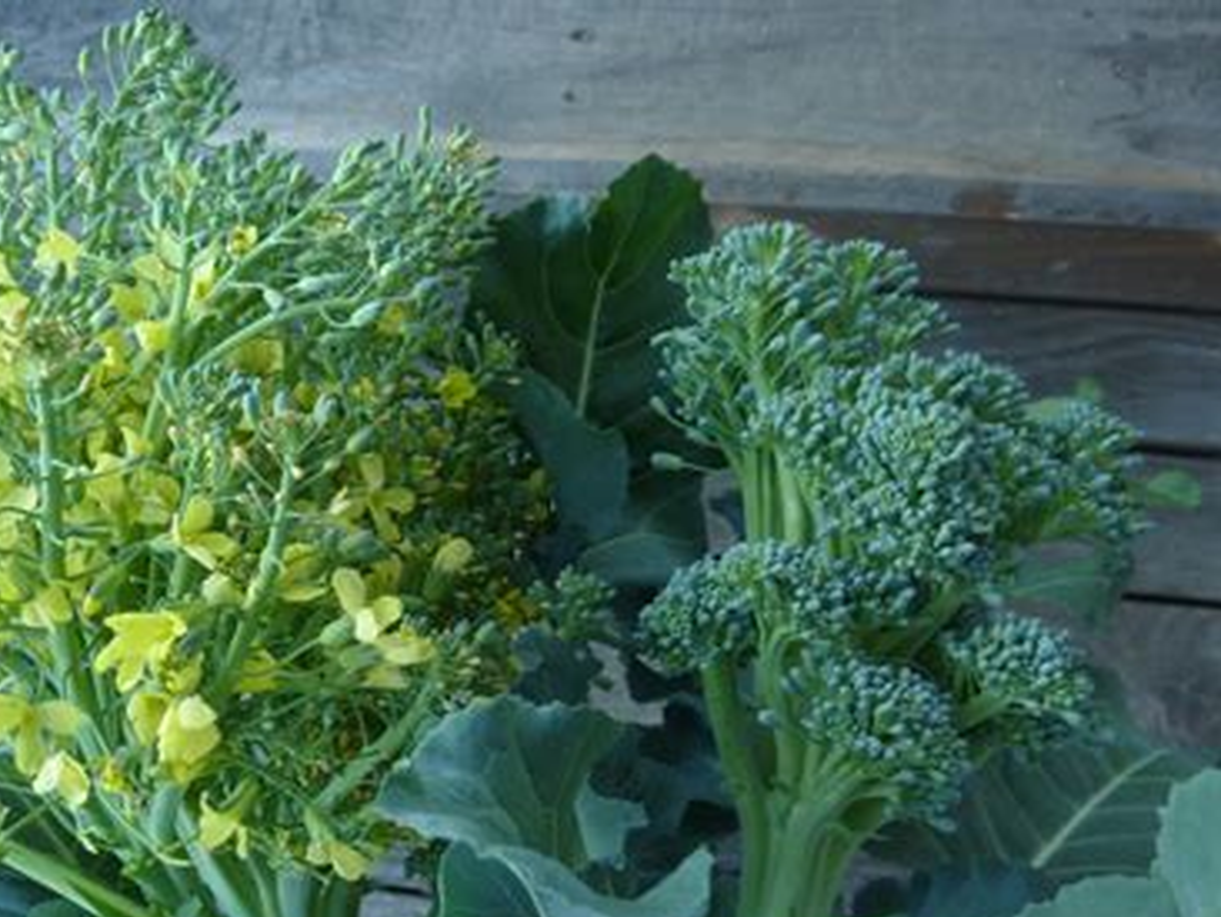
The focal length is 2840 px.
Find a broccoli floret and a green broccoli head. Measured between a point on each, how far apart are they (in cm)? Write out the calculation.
Broccoli floret: pixel (862, 555), depth ≈ 69.7 cm
Green broccoli head: pixel (782, 321), depth ≈ 71.8 cm
Difference in the image plane ≈ 6.2 cm
Depth difference = 71.8 - 69.7 = 2.1 cm
Straight-line distance = √(difference in the image plane² + depth difference²) = √(6.2² + 2.1²) = 6.5 cm
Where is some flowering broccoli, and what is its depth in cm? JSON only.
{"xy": [171, 475], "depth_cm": 67.5}
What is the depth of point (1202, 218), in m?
0.97
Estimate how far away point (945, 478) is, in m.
0.68
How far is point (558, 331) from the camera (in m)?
0.82
